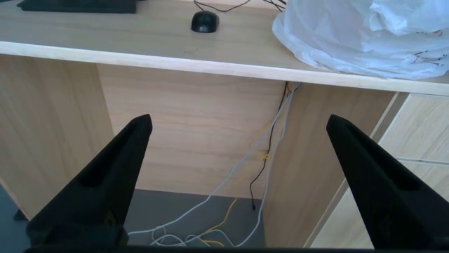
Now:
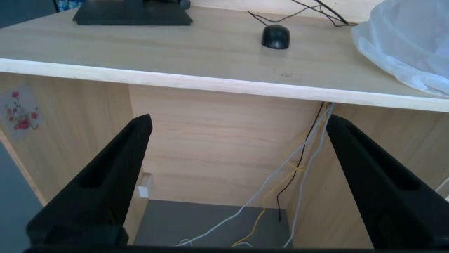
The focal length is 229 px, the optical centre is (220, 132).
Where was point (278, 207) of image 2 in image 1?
[251, 197]
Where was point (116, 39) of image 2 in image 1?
[53, 22]
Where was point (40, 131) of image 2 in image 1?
out of view
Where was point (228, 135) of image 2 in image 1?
[196, 123]
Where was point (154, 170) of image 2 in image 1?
hidden
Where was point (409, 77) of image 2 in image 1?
[301, 53]
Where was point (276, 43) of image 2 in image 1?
[203, 28]
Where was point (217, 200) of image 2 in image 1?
[193, 189]
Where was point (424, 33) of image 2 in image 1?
[312, 14]
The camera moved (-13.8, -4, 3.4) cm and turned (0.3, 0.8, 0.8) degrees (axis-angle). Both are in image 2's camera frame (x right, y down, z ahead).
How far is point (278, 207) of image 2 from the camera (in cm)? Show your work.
Match in image 1: (251, 197)
Lens distortion: small
Corrected for the turn = (251, 197) rotated by (-0.3, -0.8, -0.8) degrees = (249, 198)
Parallax in x = 249 - 278 = -29 px
Pixels from centre = 249 - 220 = 29 px
Depth = (focal length × move right - pixels from centre × move ahead) / parallax = (229 × (-13.8) - 29 × 3.4) / (-29) = (-3160.2 - 98.6) / (-29) = -3258.8 / (-29) = 112.4 cm
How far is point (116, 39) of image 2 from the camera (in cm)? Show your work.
Match in image 1: (53, 22)
Lens distortion: small
Corrected for the turn = (53, 22) rotated by (-0.3, -0.8, -0.8) degrees = (47, 25)
Parallax in x = 47 - 116 = -69 px
Pixels from centre = 47 - 220 = -173 px
Depth = (focal length × move right - pixels from centre × move ahead) / parallax = (229 × (-13.8) - (-173) × 3.4) / (-69) = (-3160.2 - (-588.2)) / (-69) = -2572 / (-69) = 37.3 cm
